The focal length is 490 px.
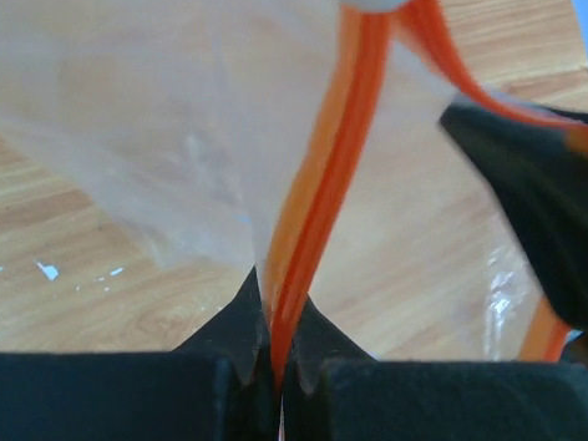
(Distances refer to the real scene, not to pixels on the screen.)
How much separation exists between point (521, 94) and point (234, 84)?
33.1cm

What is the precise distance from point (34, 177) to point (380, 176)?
273mm

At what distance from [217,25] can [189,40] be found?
0.026m

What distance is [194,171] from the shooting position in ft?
1.149

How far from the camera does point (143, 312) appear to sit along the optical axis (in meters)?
0.332

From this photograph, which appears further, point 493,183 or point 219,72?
point 219,72

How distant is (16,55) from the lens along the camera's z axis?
306 mm

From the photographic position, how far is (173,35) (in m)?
0.350

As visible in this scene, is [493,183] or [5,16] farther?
[5,16]

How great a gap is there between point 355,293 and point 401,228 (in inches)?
2.95

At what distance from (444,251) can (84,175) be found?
0.318 meters

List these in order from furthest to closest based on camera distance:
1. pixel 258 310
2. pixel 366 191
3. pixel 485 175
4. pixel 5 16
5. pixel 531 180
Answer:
1. pixel 366 191
2. pixel 5 16
3. pixel 485 175
4. pixel 531 180
5. pixel 258 310

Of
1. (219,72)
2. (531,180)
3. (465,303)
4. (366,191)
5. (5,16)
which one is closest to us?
(531,180)

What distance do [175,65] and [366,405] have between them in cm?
35.1

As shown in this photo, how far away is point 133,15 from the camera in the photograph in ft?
1.111

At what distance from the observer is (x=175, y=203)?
34.6 centimetres

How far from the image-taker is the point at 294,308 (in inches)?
4.10

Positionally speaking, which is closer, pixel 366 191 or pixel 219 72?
pixel 219 72

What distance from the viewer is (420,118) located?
45.7cm

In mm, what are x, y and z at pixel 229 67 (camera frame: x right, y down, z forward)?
(-49, -115, 365)

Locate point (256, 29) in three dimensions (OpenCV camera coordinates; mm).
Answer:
(-30, -150, 378)

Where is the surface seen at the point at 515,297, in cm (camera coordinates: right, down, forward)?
(22.3, 7.7, 49.7)

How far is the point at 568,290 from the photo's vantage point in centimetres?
14.8
